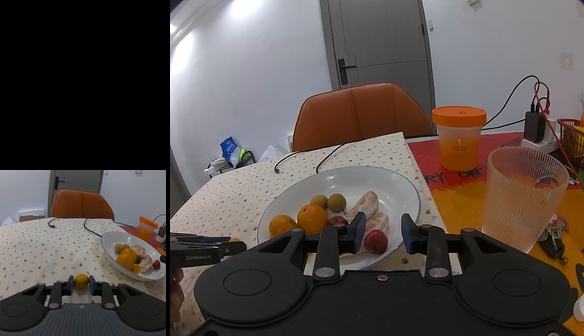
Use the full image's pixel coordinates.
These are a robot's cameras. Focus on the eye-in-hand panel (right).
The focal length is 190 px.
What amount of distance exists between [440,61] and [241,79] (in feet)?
5.822

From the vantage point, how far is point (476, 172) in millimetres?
315

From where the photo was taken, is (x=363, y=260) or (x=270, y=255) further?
(x=363, y=260)

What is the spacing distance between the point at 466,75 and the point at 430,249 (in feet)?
3.812

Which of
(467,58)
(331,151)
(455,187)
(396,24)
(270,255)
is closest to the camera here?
(270,255)

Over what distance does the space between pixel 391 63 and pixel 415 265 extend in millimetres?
1589

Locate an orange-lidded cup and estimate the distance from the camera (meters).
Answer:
(459,140), 0.297 meters

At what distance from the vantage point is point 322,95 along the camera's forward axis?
61.8cm

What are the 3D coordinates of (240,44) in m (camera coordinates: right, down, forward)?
(-1.343, -1.195, 1.148)

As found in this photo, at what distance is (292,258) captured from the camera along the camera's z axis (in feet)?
0.209

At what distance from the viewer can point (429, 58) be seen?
141.8 cm

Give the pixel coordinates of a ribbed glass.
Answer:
(524, 196)

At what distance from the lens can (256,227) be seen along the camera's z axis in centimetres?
24.7

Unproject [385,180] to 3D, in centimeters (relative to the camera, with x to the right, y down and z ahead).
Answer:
(0.4, 1.3, 27.2)

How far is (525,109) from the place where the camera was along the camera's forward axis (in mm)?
571

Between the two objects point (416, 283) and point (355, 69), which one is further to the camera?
point (355, 69)

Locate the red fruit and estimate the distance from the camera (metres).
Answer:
(376, 241), 0.172 metres

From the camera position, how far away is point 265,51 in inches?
48.83

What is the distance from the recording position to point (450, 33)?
959 millimetres

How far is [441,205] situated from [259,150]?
6.301 ft
